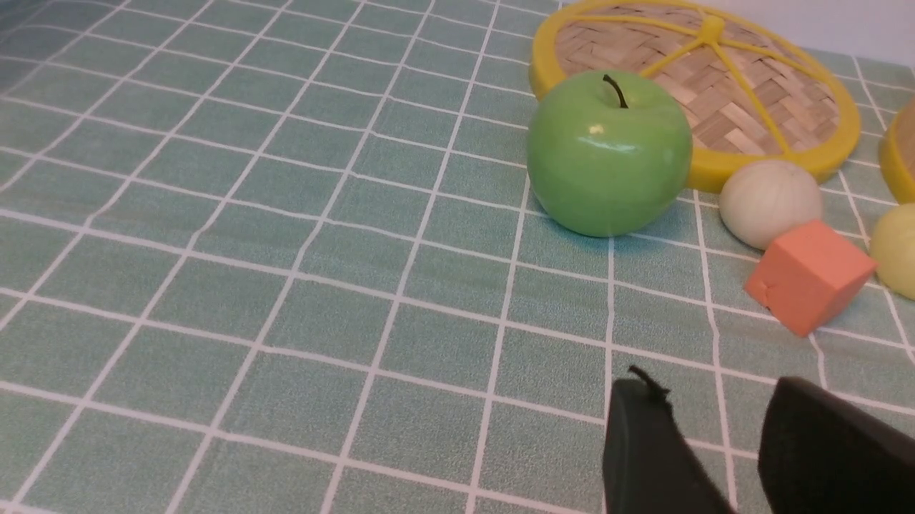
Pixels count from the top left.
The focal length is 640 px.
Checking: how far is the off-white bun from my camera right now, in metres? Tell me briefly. Close to 0.322 meters.
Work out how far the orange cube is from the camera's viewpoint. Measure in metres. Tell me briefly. Looks like 0.286 meters.
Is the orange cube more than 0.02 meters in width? Yes
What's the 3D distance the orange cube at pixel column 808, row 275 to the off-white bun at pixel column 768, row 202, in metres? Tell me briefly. Somewhere around 0.051 meters.
